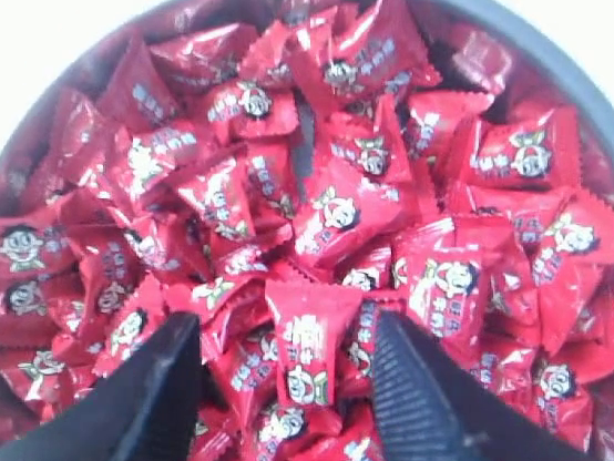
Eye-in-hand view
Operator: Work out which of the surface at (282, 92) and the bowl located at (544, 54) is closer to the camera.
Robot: The bowl located at (544, 54)
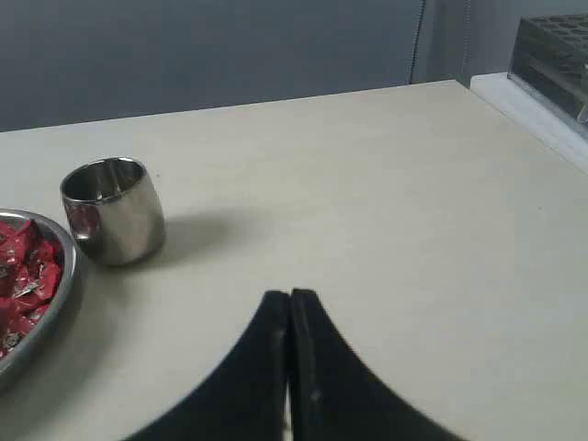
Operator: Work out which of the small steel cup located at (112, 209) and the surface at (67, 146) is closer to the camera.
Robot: The small steel cup located at (112, 209)
